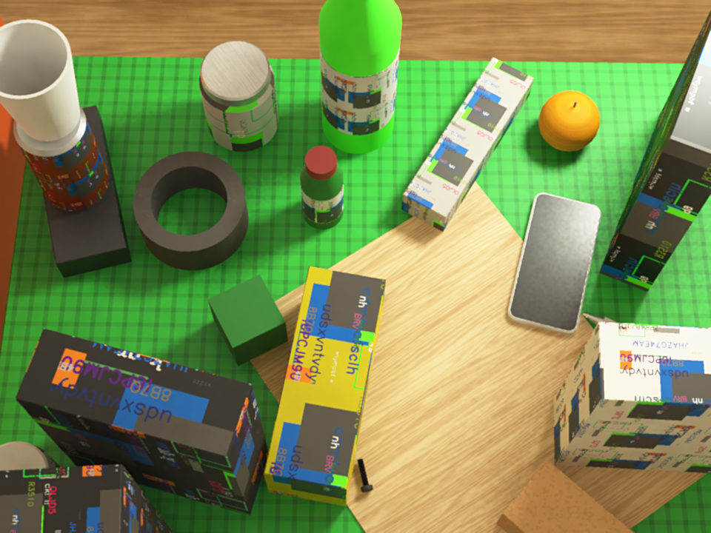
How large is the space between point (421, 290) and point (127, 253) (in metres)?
0.30

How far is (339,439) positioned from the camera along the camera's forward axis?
1.03 m

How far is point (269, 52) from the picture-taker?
2181mm

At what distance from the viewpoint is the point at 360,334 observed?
1.06 m

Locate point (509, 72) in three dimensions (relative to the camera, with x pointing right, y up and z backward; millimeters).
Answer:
(162, 204, -1223)

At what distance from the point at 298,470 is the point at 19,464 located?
9.24 inches

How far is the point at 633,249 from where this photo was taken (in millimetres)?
1101

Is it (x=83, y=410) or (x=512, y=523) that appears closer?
(x=83, y=410)

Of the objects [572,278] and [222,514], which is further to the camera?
[572,278]

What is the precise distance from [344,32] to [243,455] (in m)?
0.39

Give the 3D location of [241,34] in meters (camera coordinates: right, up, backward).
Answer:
(-0.216, 0.438, -2.196)

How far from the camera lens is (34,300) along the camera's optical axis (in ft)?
3.80

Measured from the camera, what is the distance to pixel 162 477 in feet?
3.34

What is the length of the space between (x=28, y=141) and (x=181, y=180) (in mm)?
183

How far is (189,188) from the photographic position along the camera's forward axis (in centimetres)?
120.8

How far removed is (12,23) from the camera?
988mm

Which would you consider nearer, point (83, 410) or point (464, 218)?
point (83, 410)
